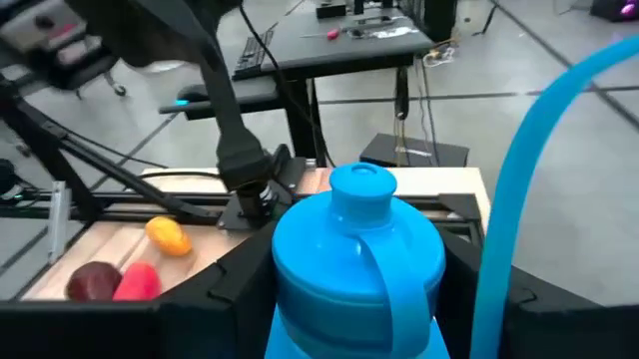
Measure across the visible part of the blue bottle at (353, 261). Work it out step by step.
Physical span ≈ 4.2 cm
Edges: (275, 261), (444, 261)
Apparent span = 444 − 275 = 169 px
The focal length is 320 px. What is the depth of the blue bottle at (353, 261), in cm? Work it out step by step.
Distance from the camera = focal length × physical span ÷ apparent span = 320 × 4.2 ÷ 169 = 8.0 cm
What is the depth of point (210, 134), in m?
2.62
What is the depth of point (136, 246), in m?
0.60
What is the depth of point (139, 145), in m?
2.61
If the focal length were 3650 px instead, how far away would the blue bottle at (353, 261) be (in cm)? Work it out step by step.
Distance from the camera = focal length × physical span ÷ apparent span = 3650 × 4.2 ÷ 169 = 90.7 cm
